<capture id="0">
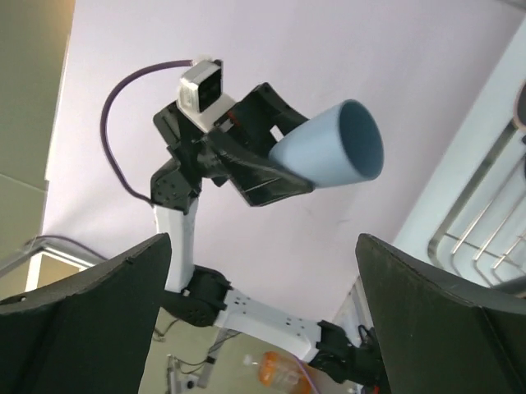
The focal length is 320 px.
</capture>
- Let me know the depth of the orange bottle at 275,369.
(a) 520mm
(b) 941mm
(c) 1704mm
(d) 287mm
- b
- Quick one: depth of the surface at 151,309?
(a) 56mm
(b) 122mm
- b
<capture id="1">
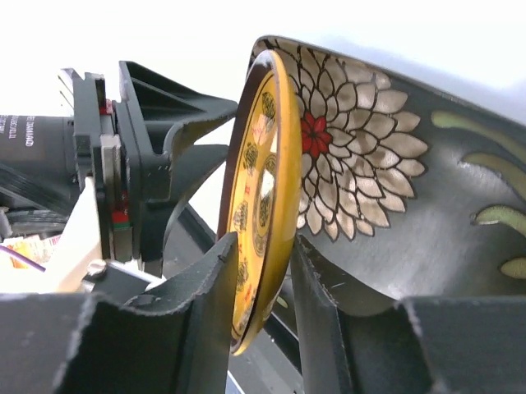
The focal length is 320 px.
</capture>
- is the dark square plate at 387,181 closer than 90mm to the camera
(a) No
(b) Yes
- a
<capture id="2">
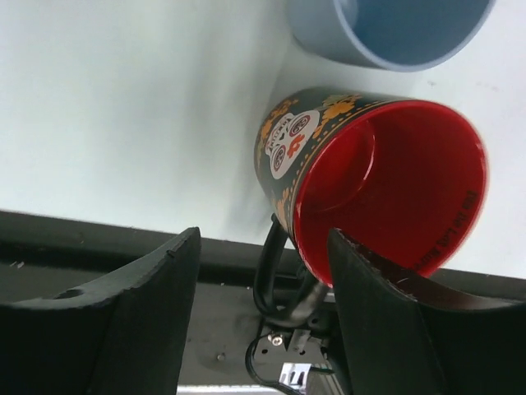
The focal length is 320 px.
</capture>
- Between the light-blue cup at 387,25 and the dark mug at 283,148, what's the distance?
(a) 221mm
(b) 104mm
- b
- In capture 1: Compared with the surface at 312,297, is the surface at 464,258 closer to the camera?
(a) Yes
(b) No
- b
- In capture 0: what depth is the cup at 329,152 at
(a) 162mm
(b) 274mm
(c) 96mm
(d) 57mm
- b
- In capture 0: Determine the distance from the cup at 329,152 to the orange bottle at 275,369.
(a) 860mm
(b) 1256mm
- a
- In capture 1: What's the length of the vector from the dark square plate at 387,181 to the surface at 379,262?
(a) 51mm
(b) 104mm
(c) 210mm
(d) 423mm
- a
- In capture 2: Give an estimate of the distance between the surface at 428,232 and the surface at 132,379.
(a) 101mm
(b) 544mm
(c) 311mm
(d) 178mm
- d
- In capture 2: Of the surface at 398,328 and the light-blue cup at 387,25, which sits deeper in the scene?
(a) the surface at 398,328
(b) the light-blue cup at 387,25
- b
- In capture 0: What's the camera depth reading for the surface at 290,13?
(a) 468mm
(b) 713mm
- b
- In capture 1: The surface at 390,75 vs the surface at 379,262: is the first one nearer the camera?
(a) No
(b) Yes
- b
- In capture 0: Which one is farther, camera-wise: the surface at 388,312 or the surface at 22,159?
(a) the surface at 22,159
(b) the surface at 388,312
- a
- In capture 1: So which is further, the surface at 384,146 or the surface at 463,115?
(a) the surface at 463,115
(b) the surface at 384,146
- b
